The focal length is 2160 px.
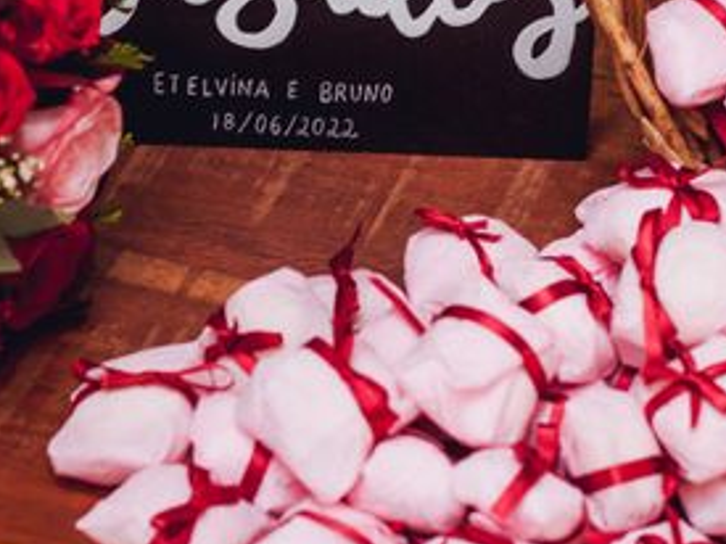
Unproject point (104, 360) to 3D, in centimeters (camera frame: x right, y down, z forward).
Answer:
(-16, 5, 130)

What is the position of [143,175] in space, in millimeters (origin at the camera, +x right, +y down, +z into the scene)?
(-146, -64, 1442)

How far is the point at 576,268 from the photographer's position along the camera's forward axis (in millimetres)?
1223

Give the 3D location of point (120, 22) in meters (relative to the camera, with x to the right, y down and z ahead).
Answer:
(-0.16, -0.16, 1.40)

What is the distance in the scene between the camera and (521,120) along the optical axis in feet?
4.73

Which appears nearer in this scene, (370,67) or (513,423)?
(513,423)

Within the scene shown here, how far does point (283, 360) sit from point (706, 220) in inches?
10.4

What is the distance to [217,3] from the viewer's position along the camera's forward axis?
141 cm

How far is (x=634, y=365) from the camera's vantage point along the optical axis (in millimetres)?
1198

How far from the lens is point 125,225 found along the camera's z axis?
1.40 meters

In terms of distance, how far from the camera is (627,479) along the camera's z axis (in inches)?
45.3

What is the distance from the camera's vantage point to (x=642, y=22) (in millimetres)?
1329

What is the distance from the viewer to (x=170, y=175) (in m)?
1.44

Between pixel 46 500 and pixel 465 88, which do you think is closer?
pixel 46 500

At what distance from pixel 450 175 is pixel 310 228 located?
0.11 metres

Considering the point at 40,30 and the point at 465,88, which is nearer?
the point at 40,30

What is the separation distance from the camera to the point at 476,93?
1437 millimetres

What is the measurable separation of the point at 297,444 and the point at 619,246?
232 millimetres

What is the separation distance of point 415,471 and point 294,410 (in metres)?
0.07

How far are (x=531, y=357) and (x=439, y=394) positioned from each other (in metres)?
0.05

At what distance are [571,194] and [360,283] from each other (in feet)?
0.71
